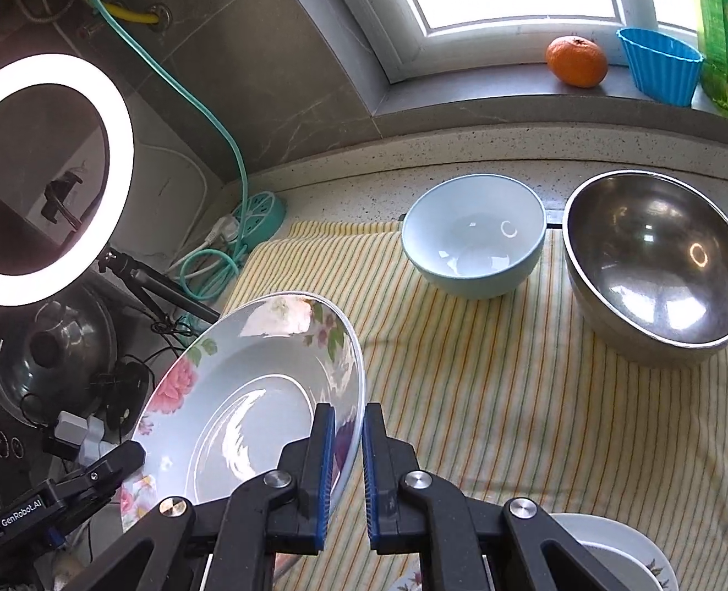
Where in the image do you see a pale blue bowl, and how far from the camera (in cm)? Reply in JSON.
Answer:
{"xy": [475, 235], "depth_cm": 26.4}

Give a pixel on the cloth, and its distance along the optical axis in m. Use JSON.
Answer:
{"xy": [510, 411], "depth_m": 0.199}

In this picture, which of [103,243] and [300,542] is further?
[103,243]

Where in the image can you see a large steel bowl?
(659, 268)

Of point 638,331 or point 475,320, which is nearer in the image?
point 638,331

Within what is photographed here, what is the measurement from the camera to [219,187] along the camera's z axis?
60.2 cm

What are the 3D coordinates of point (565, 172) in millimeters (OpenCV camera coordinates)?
(237, -149, 333)

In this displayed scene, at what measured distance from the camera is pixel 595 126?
28.8 centimetres

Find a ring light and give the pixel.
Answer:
[29,180]

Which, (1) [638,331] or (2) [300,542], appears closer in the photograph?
(2) [300,542]

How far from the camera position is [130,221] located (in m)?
0.458

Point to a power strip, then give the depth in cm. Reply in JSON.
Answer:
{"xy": [257, 213], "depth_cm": 50.8}

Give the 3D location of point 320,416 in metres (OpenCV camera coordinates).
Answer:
(-0.014, 0.040, 0.108)

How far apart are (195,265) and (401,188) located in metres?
0.311

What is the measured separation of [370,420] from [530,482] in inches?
5.72

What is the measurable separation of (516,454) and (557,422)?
0.034 metres

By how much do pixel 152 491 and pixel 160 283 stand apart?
0.297m

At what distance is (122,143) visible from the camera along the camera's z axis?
279mm

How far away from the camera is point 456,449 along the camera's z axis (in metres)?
0.205

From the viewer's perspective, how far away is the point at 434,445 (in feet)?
0.698

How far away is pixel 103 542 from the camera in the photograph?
31.5 centimetres

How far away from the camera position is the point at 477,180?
0.259m
